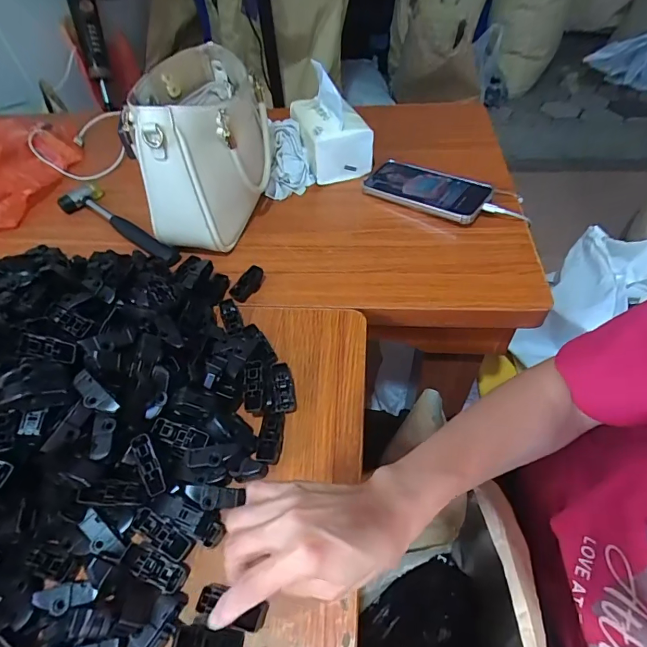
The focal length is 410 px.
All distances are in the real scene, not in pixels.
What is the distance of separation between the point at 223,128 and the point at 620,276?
54.4 centimetres

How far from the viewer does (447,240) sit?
1.701ft

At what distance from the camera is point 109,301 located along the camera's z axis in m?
0.424

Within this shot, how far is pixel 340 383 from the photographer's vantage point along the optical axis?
39.8 centimetres

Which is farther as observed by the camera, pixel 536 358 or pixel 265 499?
pixel 536 358

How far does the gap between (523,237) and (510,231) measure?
0.018m

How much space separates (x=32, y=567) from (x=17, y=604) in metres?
0.023

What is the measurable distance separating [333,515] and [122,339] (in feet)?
0.762

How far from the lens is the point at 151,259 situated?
506mm

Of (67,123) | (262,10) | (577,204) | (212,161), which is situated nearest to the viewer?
(212,161)

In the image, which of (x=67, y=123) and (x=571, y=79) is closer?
(x=67, y=123)

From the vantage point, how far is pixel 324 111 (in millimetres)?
585

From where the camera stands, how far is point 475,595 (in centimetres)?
55.7

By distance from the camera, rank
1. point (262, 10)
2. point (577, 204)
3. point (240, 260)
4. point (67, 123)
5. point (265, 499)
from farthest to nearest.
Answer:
1. point (577, 204)
2. point (262, 10)
3. point (67, 123)
4. point (240, 260)
5. point (265, 499)

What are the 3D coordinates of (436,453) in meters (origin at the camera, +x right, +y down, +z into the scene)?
(0.088, 0.101, 0.319)

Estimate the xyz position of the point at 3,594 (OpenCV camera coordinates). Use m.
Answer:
(-0.230, 0.195, 0.296)

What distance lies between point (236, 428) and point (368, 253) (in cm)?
26.9

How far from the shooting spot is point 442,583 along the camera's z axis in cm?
57.1

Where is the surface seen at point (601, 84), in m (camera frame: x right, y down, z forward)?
(1.201, -1.033, 1.775)

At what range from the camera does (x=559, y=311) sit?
0.585m

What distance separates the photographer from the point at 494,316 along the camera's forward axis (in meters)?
0.451

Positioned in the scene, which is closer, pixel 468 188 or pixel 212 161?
pixel 212 161

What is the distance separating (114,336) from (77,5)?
1344 millimetres
